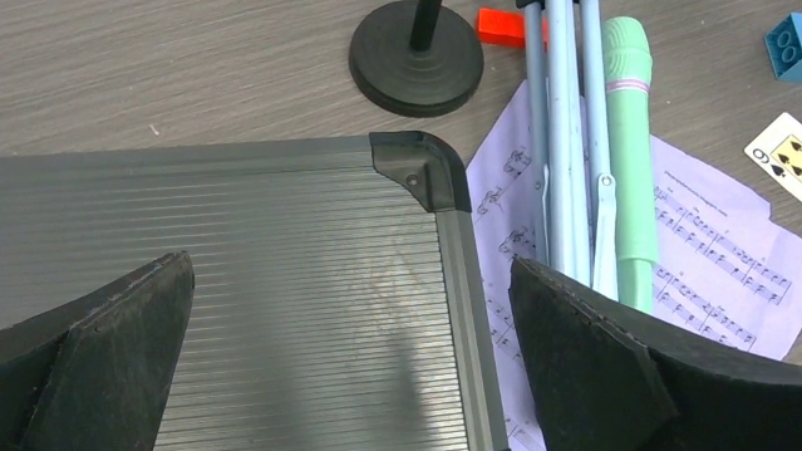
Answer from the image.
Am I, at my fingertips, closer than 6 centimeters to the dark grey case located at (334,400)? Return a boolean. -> false
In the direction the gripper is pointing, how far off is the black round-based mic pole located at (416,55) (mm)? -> 275 millimeters
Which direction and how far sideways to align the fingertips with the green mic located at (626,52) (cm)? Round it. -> 21 centimeters right
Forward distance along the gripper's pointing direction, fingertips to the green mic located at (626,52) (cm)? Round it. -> 26 centimeters
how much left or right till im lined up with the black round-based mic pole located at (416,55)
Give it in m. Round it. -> 0.05 meters right
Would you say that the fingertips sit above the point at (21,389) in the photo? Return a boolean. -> true
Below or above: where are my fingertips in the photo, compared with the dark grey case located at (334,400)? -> above
